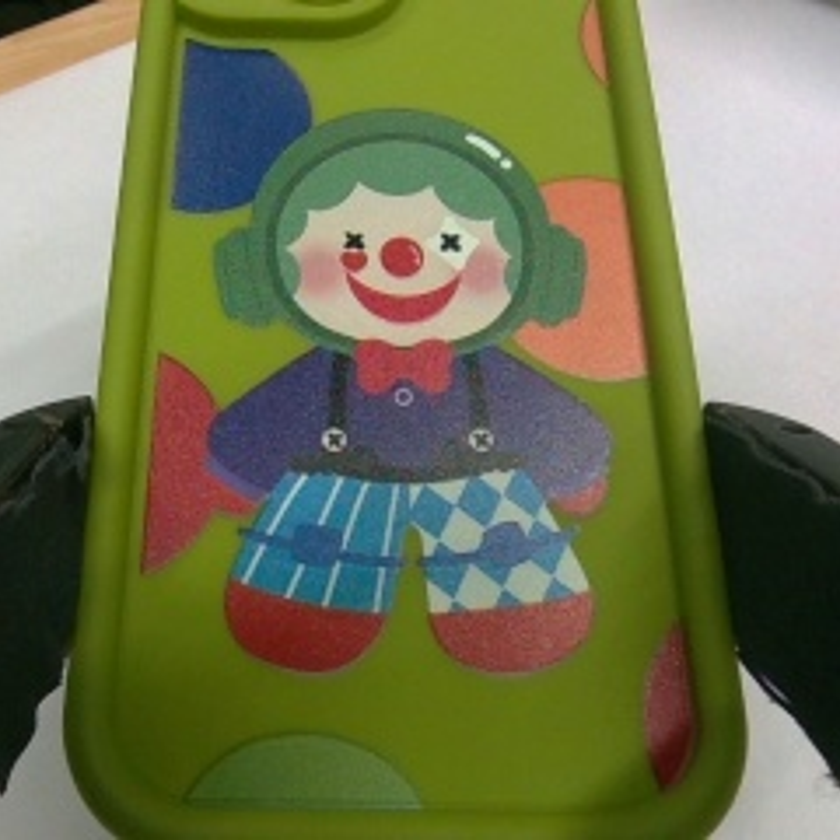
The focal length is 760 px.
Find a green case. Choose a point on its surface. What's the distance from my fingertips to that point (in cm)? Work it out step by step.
Where the fingertips would meet: pixel (386, 471), depth ≈ 11.4 cm
Green case: pixel (407, 645), depth ≈ 7.9 cm
Ahead = object depth - fingertip depth = 7.9 - 11.4 = -3.5 cm
Right of the fingertips ≈ -0.1 cm
Down from the fingertips ≈ 1.6 cm
Straight-line distance = √(ahead² + right² + down²) = √((-3.5)² + (-0.1)² + 1.6²) = 3.8 cm
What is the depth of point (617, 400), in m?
0.09
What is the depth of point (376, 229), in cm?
9.5
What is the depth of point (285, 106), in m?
0.10
